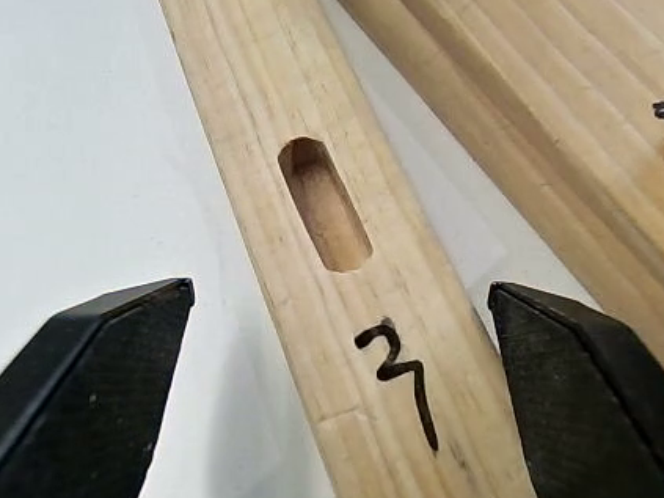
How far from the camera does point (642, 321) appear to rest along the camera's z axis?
10.7 centimetres

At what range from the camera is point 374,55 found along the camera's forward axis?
0.483ft

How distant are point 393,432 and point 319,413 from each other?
15 millimetres

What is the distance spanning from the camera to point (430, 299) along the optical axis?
0.10 meters

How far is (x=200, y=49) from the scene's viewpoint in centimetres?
12.4

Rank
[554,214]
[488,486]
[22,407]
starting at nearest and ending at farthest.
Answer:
[22,407] < [488,486] < [554,214]

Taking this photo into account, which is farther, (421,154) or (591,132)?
(421,154)

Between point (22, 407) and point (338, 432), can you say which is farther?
point (338, 432)

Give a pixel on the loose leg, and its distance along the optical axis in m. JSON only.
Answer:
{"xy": [319, 181], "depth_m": 0.116}

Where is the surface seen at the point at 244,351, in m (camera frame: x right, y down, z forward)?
(-0.021, 0.025, 0.116)

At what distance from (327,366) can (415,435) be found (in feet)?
0.07

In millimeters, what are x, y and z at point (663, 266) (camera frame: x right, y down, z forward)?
(67, 4, 94)

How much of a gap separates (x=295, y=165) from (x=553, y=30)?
7.0 centimetres

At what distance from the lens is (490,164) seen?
12.9 cm

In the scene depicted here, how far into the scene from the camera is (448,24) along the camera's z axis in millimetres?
116

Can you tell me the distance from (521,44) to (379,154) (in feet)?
0.14

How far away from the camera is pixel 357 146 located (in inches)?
4.36

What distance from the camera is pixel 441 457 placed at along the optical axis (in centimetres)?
8.9
